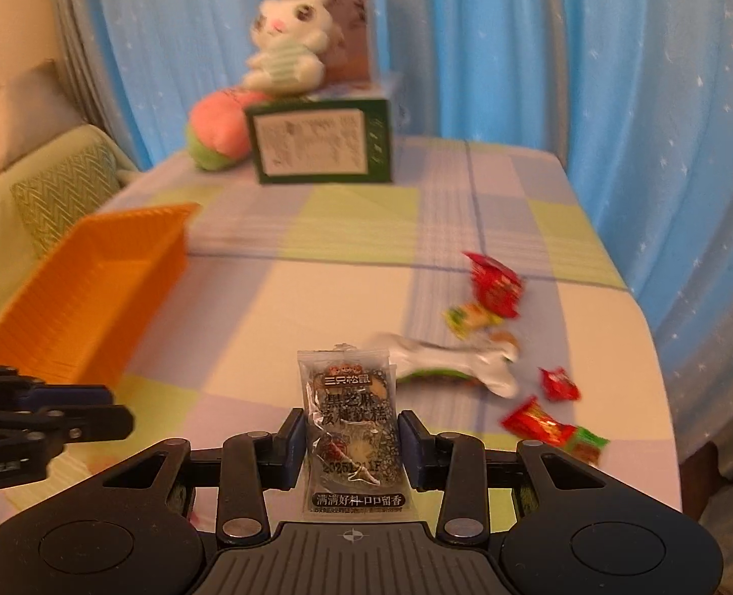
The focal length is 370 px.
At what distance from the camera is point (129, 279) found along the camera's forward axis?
40.5 cm

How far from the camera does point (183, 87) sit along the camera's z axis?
0.991 meters

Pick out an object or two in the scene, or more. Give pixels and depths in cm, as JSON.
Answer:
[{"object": "sesame-cake packet", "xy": [350, 428], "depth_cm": 13.2}, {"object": "orange tray", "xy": [85, 302], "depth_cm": 38.3}]

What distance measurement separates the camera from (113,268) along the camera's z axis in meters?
0.426

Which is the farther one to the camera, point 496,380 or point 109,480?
point 496,380

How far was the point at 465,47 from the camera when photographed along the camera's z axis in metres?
0.627

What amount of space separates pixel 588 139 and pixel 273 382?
2.373 ft

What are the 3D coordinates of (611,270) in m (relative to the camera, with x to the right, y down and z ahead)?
(0.278, -0.036, 0.366)

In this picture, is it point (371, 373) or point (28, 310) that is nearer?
point (371, 373)

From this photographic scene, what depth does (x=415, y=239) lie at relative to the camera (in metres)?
0.416

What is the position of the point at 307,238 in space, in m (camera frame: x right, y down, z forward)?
(-0.067, -0.068, 0.430)

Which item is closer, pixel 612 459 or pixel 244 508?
pixel 244 508

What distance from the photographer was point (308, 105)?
457 mm

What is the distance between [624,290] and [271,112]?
49.0cm

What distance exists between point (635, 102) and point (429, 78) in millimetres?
410

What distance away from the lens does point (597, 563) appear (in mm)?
40

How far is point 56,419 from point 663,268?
0.988 metres

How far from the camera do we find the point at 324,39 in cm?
43.4
